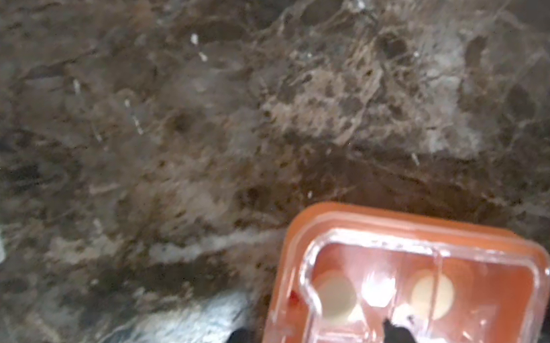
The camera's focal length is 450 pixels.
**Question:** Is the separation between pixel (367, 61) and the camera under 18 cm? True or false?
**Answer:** True

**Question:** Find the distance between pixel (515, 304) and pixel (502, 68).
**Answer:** 5.7 cm

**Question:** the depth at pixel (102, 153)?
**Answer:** 10.5 cm

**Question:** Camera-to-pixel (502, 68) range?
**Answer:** 11.4 cm

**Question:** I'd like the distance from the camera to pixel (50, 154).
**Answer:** 10.3 cm

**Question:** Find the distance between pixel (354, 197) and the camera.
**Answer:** 11.7 cm

